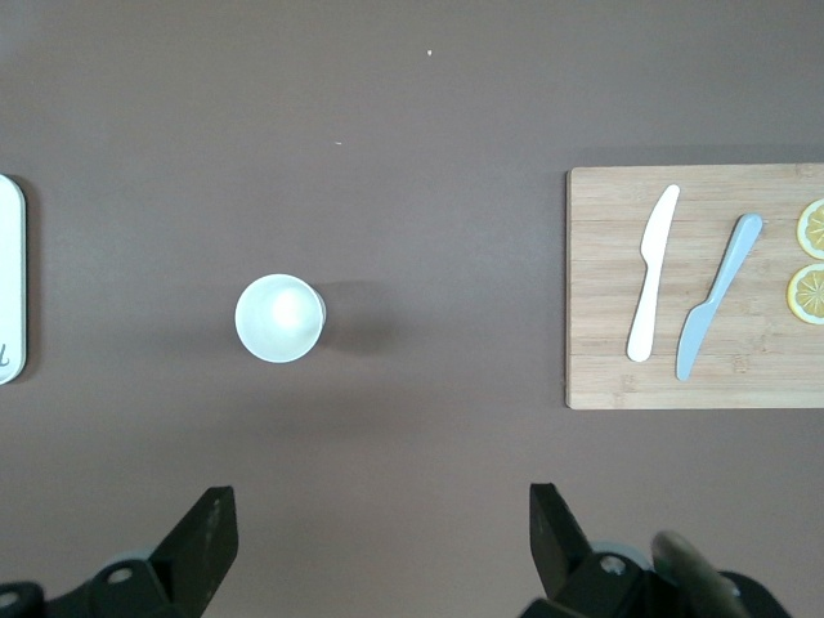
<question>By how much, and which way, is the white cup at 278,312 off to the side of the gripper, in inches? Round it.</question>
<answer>I'd say 5 inches to the left.</answer>
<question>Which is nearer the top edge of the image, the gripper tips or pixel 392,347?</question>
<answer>Pixel 392,347 is nearer the top of the image than the gripper tips.</answer>
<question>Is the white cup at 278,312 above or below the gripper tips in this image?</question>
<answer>The white cup at 278,312 appears above the gripper tips in the image.</answer>
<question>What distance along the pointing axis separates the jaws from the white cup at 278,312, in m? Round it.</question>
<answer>About 0.34 metres, forward only.</answer>
